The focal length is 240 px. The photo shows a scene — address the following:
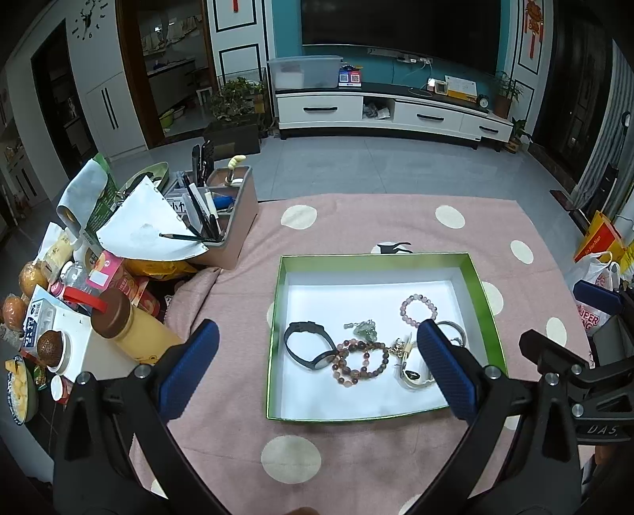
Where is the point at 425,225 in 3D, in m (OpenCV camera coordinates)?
(0.218, -0.053, 0.455)

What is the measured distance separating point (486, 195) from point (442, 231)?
122.5 cm

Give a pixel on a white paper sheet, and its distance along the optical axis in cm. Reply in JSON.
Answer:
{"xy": [142, 229], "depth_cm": 33.1}

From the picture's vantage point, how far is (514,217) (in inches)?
18.57

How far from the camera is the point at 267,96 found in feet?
5.05

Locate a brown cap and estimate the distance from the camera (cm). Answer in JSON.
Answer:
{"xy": [112, 313], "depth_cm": 18.9}

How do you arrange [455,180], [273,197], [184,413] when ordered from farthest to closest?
[455,180] → [273,197] → [184,413]

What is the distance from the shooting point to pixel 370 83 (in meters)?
1.55

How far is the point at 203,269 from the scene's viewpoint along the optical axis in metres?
0.39

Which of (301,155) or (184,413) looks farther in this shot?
(301,155)

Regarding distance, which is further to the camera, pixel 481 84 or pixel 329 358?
pixel 481 84

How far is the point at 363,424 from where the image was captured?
0.24m

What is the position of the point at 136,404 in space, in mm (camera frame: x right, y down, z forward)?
(-54, 46, 47)

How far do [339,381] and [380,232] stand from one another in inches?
10.85

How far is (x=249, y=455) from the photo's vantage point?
21.1 centimetres

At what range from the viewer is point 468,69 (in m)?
1.33

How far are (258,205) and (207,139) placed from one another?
131.0cm

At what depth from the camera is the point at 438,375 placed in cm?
8.3

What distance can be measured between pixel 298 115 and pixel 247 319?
1.59 m
